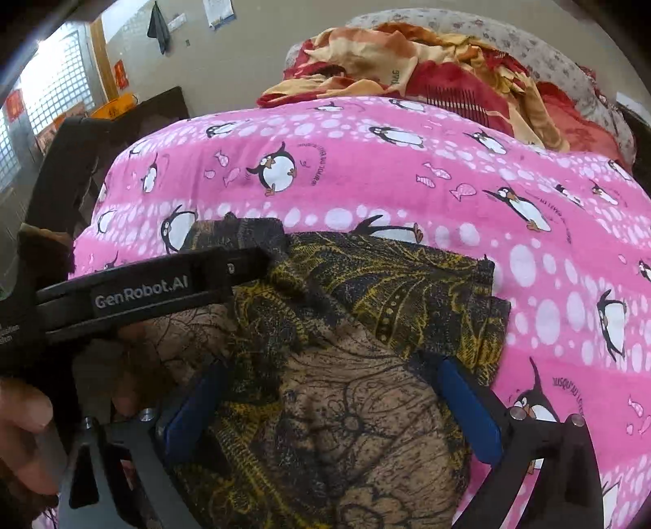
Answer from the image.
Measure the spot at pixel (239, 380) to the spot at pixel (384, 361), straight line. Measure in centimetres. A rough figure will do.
7 cm.
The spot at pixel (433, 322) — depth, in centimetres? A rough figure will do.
11 cm.
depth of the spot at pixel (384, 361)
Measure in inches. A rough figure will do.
4 in.
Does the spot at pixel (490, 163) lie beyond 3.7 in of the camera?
Yes.
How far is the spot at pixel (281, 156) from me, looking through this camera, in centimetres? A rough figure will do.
19 cm.
